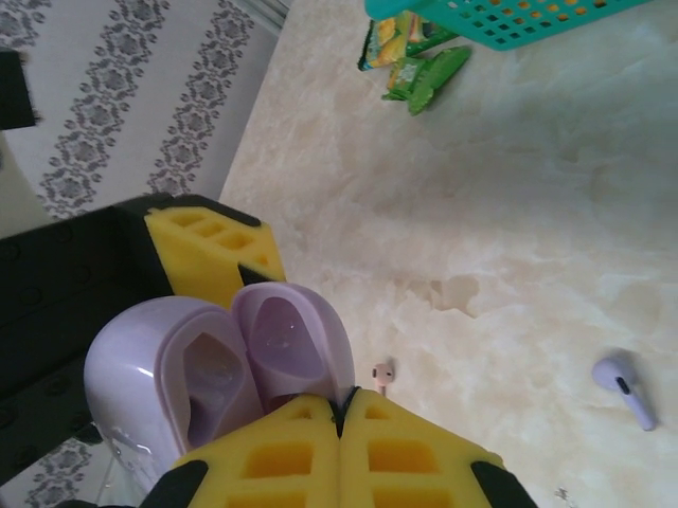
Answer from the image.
Work out how far the charging case at (x=217, y=376) is from the camera's viewpoint.
1. 0.08 meters
2. 0.02 meters
3. 0.04 meters
4. 0.15 meters
Answer:
1
Is the surface at (x=488, y=157) less than 0.1 meters out from the lens?
1. Yes
2. No
Answer:
2
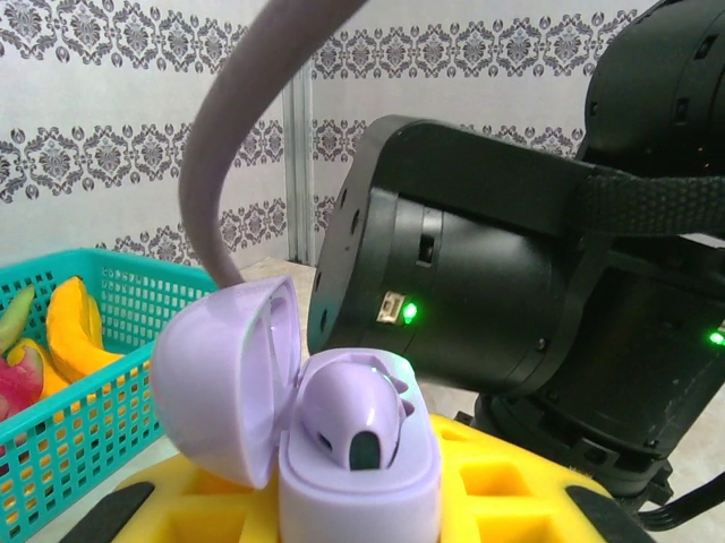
Work out how far the surface at (x=667, y=268) is from the camera's viewpoint.
1. 0.17 meters
2. 0.08 meters
3. 0.25 meters
4. 0.12 meters
Answer:
4
Is the surface at (x=254, y=190) less than 0.4 meters out from the lens?
1. No
2. Yes
Answer:
1
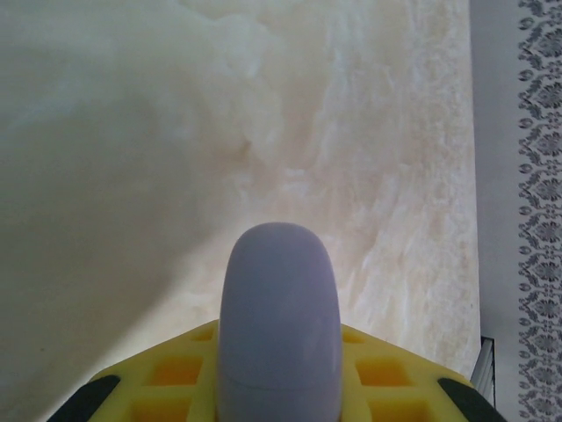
Work out how far the surface at (x=80, y=78) is from the camera's viewpoint.
1. 0.14 meters
2. 0.09 meters
Answer:
2
Is the lilac case at (x=278, y=316) less than 0.04 meters out from the lens?
1. Yes
2. No
Answer:
2
